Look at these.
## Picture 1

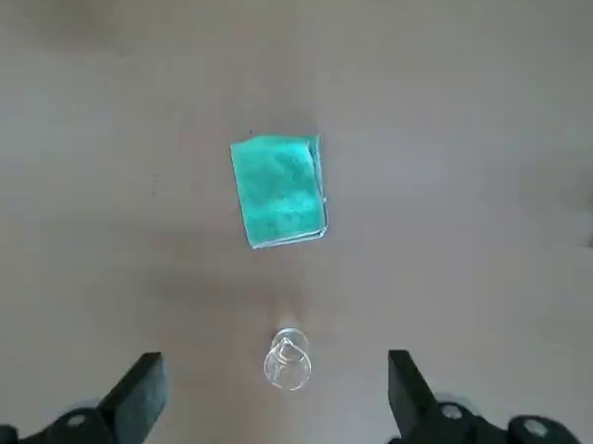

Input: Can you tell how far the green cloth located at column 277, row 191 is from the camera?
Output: 52.0cm
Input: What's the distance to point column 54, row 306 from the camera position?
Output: 55.8cm
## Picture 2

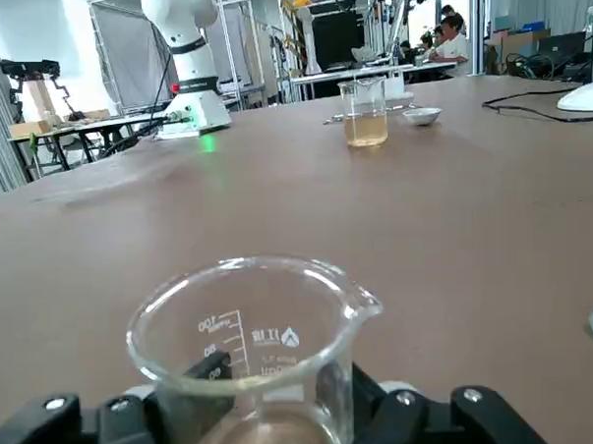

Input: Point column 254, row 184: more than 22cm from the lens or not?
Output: Yes
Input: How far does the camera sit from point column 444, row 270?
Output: 23.9cm
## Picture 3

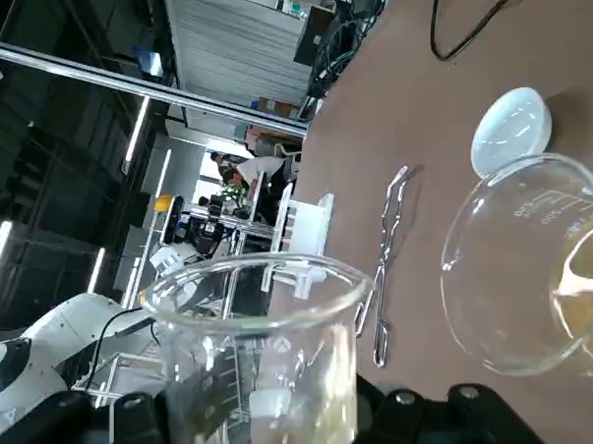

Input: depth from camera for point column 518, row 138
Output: 25.9cm
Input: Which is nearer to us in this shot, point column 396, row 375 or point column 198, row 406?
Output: Point column 198, row 406
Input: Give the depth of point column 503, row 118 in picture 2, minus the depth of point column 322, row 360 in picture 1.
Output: 11.8cm
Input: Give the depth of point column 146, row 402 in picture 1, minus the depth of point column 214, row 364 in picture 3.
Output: 3.5cm
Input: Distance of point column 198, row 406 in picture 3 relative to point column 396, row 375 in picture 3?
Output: 33.0cm
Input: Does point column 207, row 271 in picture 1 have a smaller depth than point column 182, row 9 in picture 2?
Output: Yes
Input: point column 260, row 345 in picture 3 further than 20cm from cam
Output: No
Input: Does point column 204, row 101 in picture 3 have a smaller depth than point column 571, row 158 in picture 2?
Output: No
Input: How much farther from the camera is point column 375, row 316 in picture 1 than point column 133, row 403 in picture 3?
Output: 44.2cm
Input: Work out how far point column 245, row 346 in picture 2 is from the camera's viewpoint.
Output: 13.9cm
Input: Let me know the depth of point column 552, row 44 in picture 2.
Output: 136.2cm
